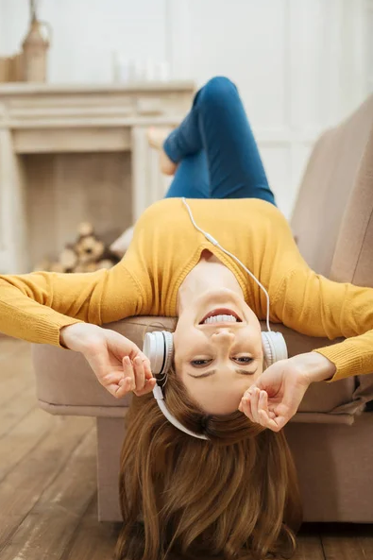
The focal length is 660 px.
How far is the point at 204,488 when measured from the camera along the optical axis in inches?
45.0

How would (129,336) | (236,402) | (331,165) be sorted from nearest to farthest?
(236,402) < (129,336) < (331,165)

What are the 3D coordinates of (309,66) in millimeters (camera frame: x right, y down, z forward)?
(749, -1303, 4046)

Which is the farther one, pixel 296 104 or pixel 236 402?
pixel 296 104

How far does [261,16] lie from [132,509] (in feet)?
11.4

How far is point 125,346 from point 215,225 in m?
0.49

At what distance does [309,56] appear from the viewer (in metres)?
4.04

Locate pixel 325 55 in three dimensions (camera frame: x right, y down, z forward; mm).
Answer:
(842, -1364, 4023)

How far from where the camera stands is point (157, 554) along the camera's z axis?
117 centimetres

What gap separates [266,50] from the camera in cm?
404

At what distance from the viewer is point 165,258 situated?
1.42 metres

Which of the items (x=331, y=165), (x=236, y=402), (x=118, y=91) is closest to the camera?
(x=236, y=402)

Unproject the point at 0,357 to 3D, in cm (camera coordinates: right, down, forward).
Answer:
(-88, 37, 315)

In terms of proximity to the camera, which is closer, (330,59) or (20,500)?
(20,500)

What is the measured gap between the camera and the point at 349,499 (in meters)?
1.31

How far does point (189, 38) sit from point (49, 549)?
3.46 m

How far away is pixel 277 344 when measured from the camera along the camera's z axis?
3.69 feet

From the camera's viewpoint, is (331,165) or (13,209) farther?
(13,209)

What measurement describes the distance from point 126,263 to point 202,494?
1.65ft

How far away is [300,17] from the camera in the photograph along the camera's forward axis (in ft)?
13.2

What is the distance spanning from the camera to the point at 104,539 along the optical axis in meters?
1.28

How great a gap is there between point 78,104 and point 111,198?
0.68 metres

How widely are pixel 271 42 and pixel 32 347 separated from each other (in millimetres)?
3204
